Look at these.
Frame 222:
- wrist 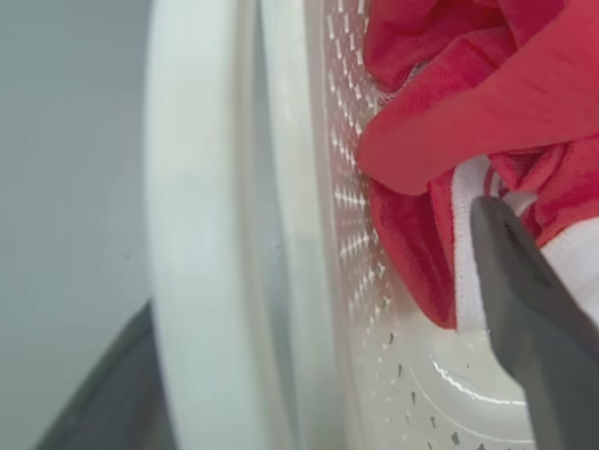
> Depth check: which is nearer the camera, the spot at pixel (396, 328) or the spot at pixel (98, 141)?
spot at pixel (396, 328)
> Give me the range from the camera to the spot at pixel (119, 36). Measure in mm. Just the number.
230
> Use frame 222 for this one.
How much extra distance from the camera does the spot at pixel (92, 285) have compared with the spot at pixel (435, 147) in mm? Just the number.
119
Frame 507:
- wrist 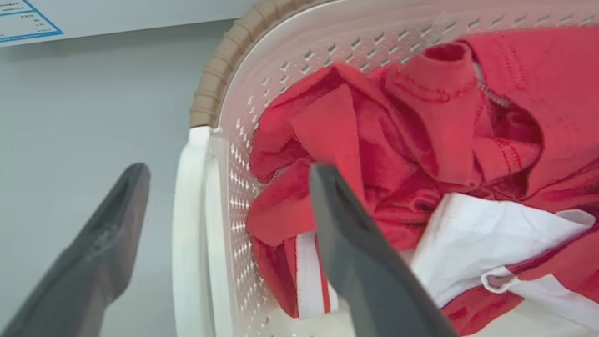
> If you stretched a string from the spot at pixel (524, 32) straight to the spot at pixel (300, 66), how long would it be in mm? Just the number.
109
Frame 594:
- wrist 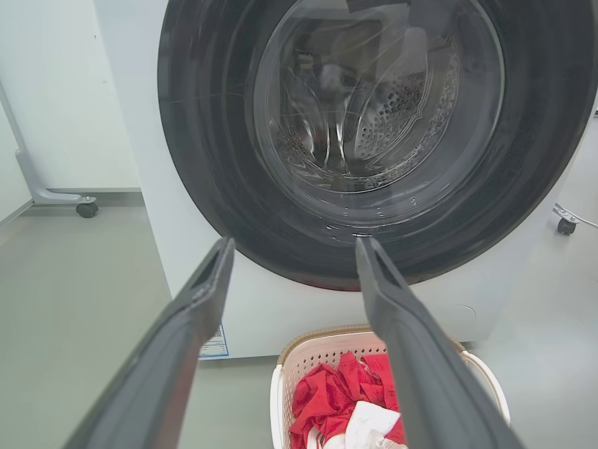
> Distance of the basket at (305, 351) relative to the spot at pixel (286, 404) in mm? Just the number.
84
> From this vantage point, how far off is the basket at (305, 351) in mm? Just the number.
494
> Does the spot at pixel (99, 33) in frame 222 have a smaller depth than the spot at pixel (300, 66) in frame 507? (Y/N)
N
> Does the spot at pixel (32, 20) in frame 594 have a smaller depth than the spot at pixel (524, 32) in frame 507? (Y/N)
N
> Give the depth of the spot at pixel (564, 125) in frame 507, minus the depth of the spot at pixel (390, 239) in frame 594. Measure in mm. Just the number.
-241
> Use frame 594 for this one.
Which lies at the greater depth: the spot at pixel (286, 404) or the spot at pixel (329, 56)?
spot at pixel (286, 404)
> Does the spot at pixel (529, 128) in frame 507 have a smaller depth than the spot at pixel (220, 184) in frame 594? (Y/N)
Y
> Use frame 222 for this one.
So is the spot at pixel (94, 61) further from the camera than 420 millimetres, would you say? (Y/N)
N
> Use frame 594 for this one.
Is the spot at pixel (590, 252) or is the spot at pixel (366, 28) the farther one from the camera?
spot at pixel (590, 252)
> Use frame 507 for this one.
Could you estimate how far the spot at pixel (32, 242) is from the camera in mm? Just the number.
263
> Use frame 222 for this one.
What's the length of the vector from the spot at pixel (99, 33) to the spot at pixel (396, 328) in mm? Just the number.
165
